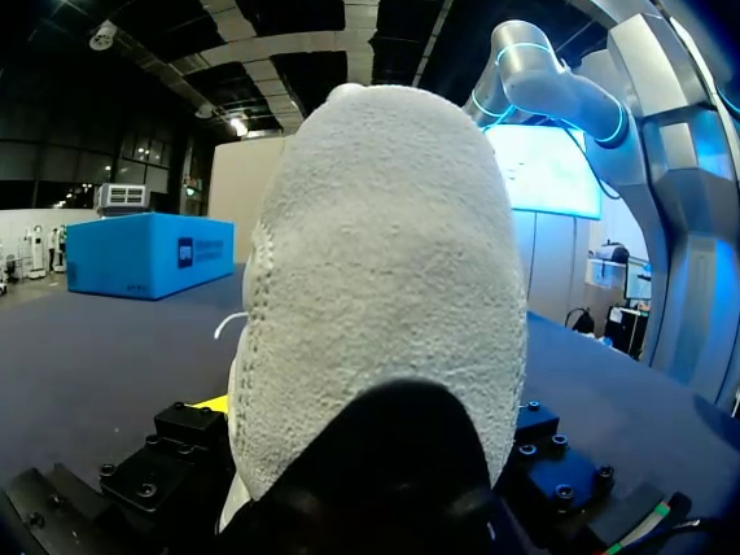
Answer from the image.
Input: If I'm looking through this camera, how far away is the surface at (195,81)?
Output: 3.44 m
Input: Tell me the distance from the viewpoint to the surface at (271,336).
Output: 0.05 m
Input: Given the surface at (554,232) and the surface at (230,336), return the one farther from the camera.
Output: the surface at (554,232)
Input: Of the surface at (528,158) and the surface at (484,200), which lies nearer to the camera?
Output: the surface at (484,200)
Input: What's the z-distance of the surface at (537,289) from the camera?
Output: 2.26 m
